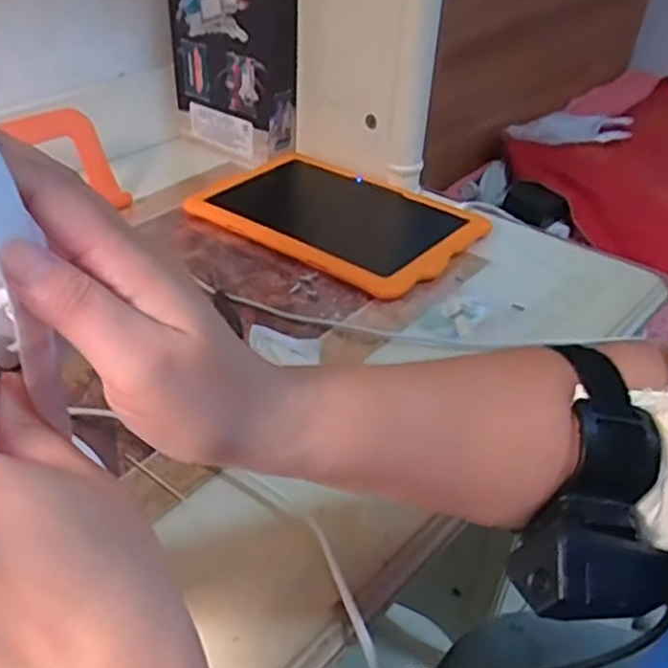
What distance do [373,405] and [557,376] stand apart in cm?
8.9

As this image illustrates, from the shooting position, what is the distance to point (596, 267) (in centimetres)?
67.1

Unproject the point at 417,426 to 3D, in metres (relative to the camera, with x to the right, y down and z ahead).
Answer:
(0.032, 0.035, 0.269)

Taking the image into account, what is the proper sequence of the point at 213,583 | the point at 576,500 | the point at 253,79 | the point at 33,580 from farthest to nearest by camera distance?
the point at 253,79 > the point at 213,583 > the point at 576,500 > the point at 33,580

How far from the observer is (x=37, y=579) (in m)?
0.180

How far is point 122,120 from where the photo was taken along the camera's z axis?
0.824 metres

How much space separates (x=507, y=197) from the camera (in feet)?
4.671

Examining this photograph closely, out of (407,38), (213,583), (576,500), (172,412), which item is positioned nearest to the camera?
(172,412)

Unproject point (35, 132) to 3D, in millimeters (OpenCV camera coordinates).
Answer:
(-295, -199, 696)

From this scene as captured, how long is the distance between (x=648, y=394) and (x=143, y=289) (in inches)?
8.37

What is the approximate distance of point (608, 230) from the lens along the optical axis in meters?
1.406

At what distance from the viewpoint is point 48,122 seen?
0.699 meters

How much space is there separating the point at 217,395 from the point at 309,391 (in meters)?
0.042

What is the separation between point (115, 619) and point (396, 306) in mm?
444

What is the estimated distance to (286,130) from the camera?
0.830 meters

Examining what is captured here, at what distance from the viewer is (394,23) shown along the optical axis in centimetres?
70.5

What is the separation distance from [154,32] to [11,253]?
708 millimetres

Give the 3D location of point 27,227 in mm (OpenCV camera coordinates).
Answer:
(-95, -33, 216)

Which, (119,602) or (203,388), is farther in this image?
(203,388)

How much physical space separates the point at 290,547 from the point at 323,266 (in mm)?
297

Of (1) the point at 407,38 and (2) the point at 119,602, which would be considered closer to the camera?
(2) the point at 119,602

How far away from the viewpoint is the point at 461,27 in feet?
4.774
